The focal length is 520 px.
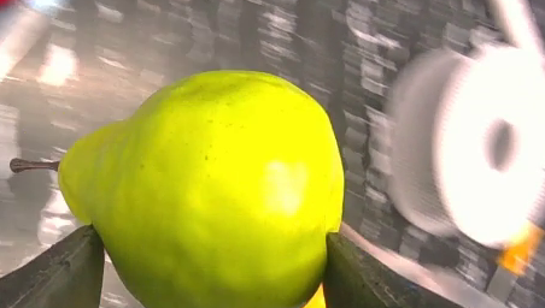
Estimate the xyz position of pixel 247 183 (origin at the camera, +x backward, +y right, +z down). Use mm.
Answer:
(-114, -6, 7)

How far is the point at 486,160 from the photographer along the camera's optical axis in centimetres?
56.7

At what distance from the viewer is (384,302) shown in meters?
0.092

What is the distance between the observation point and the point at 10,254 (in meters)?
0.337

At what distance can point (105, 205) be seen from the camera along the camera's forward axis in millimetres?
127

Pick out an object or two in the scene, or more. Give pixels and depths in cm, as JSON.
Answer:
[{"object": "green pear", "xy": [212, 196], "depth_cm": 11.3}]

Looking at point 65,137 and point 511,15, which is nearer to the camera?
point 65,137

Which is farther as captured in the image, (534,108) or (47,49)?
(534,108)

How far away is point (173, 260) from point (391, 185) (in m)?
0.462

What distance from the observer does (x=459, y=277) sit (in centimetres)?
64.2

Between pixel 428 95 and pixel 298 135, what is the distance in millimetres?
427

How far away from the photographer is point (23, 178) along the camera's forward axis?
34.0 cm

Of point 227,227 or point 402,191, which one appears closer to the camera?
point 227,227

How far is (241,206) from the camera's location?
0.113 metres

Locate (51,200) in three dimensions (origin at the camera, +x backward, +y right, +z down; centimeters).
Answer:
(-35.2, -15.6, 3.3)

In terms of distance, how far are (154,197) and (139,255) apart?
0.053 feet

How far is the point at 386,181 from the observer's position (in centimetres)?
55.3

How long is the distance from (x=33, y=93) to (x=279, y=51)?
8.34 inches
